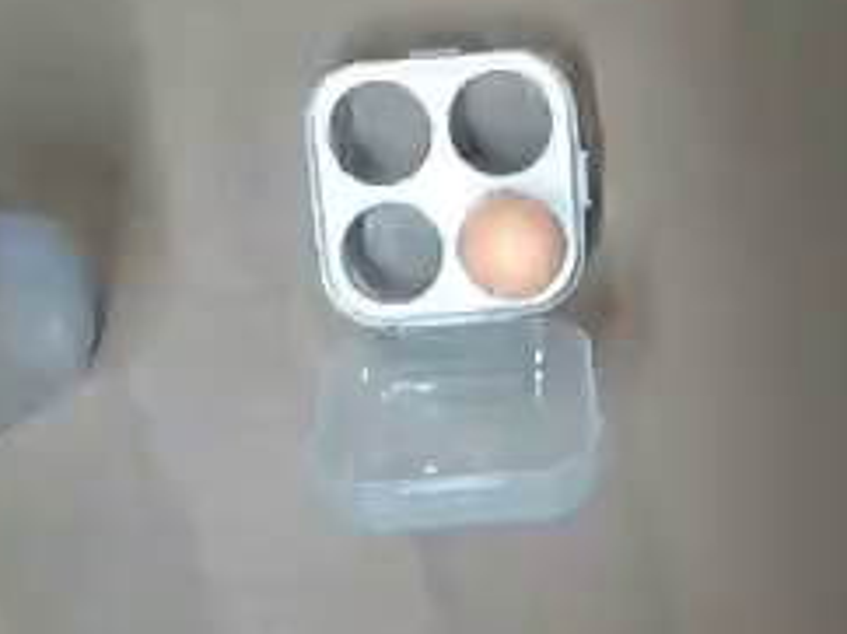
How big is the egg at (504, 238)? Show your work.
Real span ~ 3.8 cm
Edges: (480, 209), (545, 287)
Span in the image = sqrt((545 - 480)**2 + (287 - 209)**2) = 102 px
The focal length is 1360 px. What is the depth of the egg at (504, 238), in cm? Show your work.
Depth = focal length * real span / span in the image = 1360 * 3.8 / 102 = 50.7 cm
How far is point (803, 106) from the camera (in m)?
0.541
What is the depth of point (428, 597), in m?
0.600
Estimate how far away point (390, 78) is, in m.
0.516
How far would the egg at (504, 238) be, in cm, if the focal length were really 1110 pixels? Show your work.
Depth = focal length * real span / span in the image = 1110 * 3.8 / 102 = 41.4 cm
